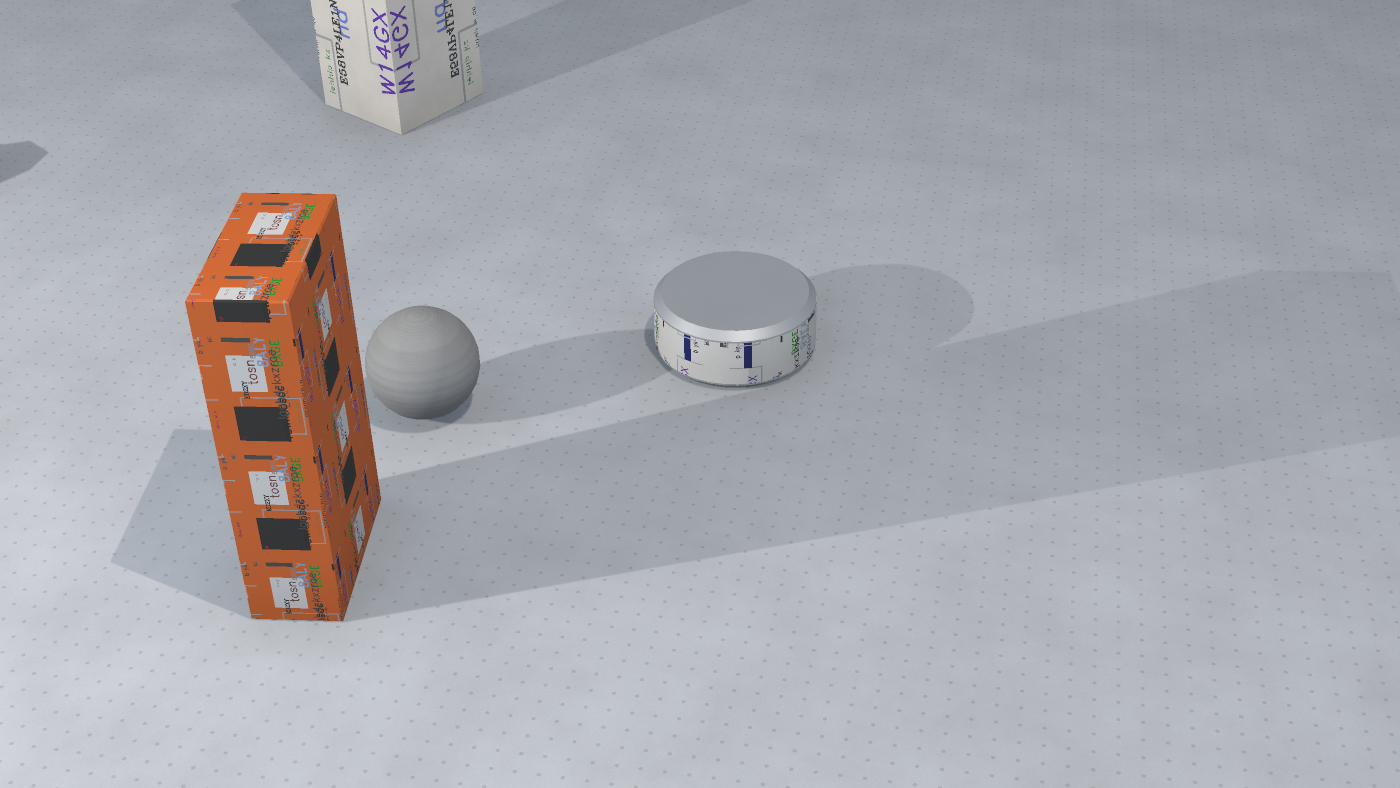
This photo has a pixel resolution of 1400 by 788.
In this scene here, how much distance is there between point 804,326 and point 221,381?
32.2 centimetres

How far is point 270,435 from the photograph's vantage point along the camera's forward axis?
749mm

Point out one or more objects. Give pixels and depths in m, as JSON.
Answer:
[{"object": "ball", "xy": [422, 362], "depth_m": 0.891}]

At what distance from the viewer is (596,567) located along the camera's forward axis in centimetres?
83.4

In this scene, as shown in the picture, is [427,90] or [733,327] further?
[427,90]

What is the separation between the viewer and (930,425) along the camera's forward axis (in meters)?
0.918

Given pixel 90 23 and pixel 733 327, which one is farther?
pixel 90 23

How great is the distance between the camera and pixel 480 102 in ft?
3.980

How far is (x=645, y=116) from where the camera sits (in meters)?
1.193

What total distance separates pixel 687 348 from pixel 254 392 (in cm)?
26.5

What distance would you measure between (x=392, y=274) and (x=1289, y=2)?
69.3 cm

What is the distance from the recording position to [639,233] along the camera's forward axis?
1073mm

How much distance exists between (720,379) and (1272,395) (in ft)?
0.917

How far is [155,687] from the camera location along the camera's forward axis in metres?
0.776

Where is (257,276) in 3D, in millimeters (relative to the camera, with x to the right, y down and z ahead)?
(-174, -46, 725)

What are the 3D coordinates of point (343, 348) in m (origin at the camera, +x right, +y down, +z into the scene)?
(-0.154, -0.020, 0.797)

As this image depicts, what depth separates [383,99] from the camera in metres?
1.170

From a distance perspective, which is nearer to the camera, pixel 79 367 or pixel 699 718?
pixel 699 718
